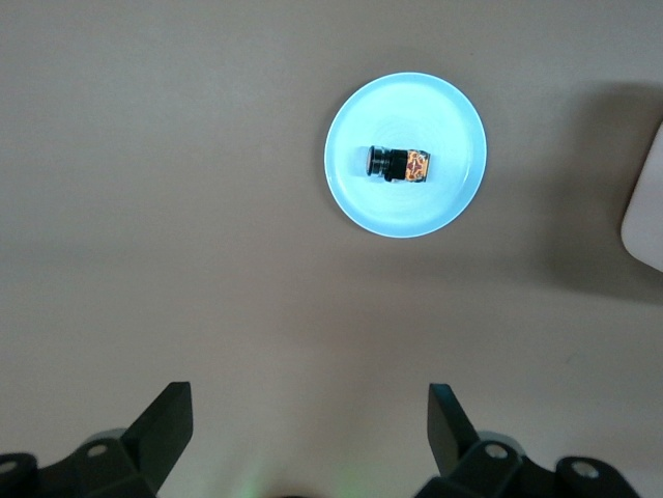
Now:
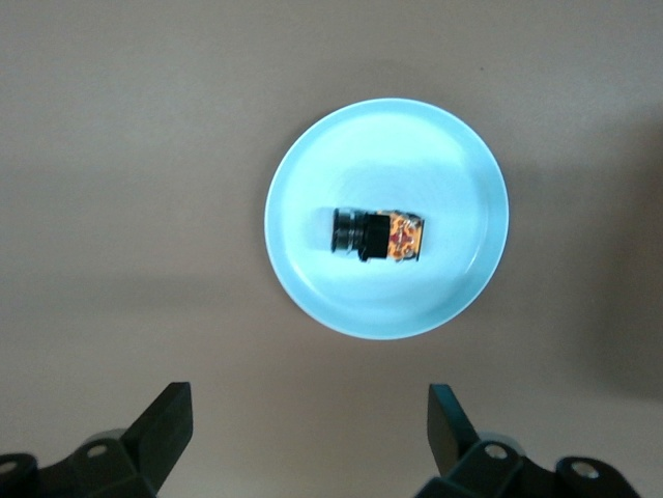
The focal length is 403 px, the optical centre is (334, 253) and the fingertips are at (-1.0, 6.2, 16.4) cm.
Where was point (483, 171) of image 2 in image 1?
[470, 124]
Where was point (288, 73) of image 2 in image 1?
[342, 54]
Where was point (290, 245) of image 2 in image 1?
[339, 172]
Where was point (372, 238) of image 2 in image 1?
[395, 165]
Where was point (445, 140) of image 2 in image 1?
[446, 102]
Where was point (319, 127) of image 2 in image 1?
[362, 91]
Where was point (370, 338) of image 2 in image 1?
[392, 237]
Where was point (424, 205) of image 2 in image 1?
[430, 147]
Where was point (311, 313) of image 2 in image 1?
[353, 219]
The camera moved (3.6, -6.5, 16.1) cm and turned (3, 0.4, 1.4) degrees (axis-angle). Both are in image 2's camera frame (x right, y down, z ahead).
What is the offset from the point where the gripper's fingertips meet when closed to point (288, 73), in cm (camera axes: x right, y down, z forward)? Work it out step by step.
Match in image 1: (342, 54)
Lens distortion: small
Without the rotation = (342, 54) rotated by (-3, -0.4, -1.4) degrees = (335, 80)
Parallax in x = 335 − 288 = 47 px
Pixels from centre = 335 − 334 = 1 px
Depth = (focal length × move right − pixels from centre × move ahead) ÷ parallax = (403 × 3.6 − 1 × 16.1) ÷ 47 = (1450.8 − 16.1) ÷ 47 = 1434.7 ÷ 47 = 30.5 cm
Right of the camera = (x − centre x) × depth ÷ focal length = (288 − 334) × 30.5 ÷ 403 = -3.5 cm
Down from the camera = (y − centre y) × depth ÷ focal length = (73 − 253) × 30.5 ÷ 403 = -13.6 cm
From the fingertips = (right, down, depth) − fingertips = (-3.5, -13.6, 30.5) − (-1.0, 6.2, 16.4) = (-2.5, -19.8, 14.1) cm
Would the fingertips close on that exact spot? no
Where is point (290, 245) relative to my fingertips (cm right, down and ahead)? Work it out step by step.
Match in image 1: (339, 172)
Lens distortion: small
Without the rotation = (339, 172) rotated by (-3, -0.4, -1.4) degrees = (334, 194)
Parallax in y = 194 − 245 = -51 px
Pixels from centre = 194 − 253 = -59 px
Depth = (focal length × move down − pixels from centre × move ahead) ÷ parallax = (403 × (-6.5) − (-59) × 16.1) ÷ (-51) = (-2619.5 − (-949.9)) ÷ (-51) = -1669.6 ÷ (-51) = 32.7 cm
Right of the camera = (x − centre x) × depth ÷ focal length = (290 − 334) × 32.7 ÷ 403 = -3.6 cm
Down from the camera = (y − centre y) × depth ÷ focal length = (245 − 253) × 32.7 ÷ 403 = -0.6 cm
From the fingertips = (right, down, depth) − fingertips = (-3.6, -0.6, 32.7) − (-1.0, 6.2, 16.4) = (-2.6, -6.8, 16.3) cm
Would the fingertips close on that exact spot? no
